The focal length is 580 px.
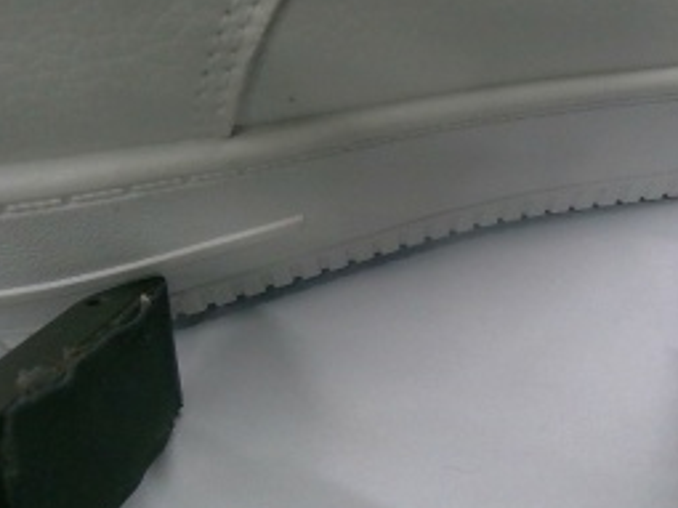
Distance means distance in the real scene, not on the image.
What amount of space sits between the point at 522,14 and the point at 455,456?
0.066m

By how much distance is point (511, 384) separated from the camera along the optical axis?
97 millimetres

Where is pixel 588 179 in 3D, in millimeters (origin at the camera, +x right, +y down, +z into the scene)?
(47, -14, 104)

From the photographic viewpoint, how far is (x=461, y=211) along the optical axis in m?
0.104

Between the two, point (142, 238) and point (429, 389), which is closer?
point (142, 238)

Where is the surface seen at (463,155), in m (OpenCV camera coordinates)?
(0.020, -0.016, 0.092)

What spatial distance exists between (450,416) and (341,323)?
0.086 ft

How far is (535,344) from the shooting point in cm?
10.1

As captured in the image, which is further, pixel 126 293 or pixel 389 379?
pixel 389 379

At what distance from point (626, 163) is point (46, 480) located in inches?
3.95

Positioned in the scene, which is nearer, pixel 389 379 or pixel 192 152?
pixel 192 152

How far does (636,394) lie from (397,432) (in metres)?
0.042

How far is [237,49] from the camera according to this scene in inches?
2.64

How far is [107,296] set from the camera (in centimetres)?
7.9

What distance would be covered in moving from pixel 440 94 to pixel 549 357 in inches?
1.99

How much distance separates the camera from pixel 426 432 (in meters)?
0.094

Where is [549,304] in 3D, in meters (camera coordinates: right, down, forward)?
(0.040, 0.010, 0.105)

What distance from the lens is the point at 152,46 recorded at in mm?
65

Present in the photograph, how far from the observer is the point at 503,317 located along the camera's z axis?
10.4 cm

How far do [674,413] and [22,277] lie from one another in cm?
10.0

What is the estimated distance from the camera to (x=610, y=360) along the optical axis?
9.7 cm
